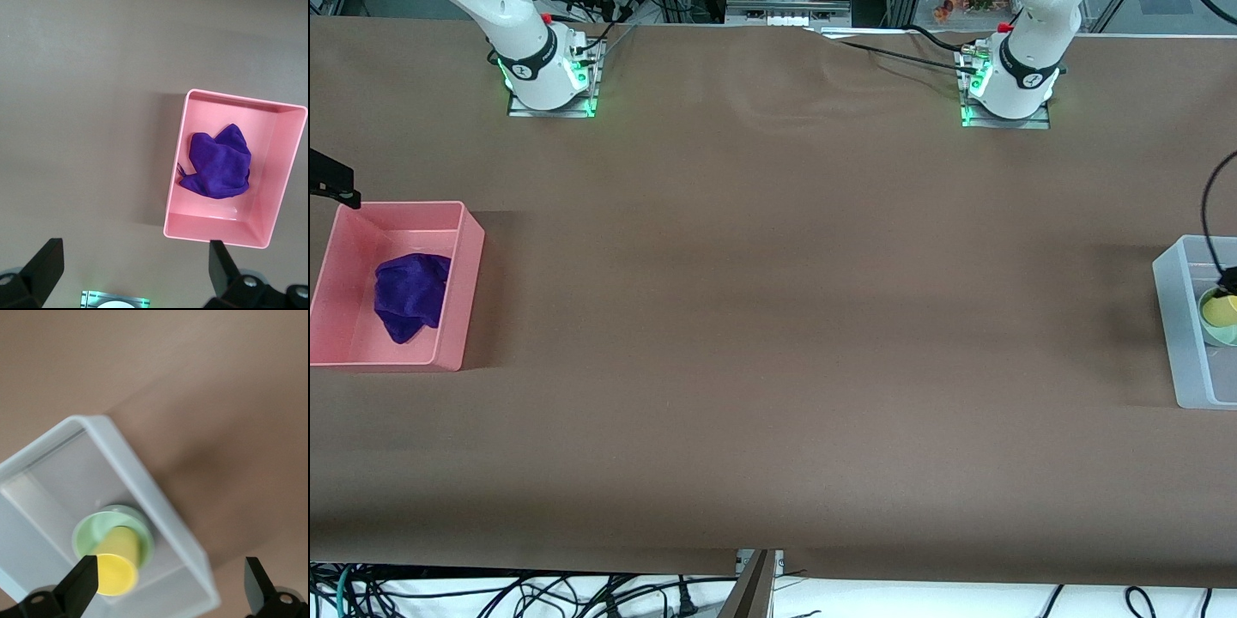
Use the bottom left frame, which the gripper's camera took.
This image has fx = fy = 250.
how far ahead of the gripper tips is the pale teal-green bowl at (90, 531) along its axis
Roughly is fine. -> about 25 centimeters
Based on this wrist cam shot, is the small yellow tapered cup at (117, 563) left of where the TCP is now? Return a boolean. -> true
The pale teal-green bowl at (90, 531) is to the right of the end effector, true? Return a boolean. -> false
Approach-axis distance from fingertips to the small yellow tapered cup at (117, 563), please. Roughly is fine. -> about 18 centimeters
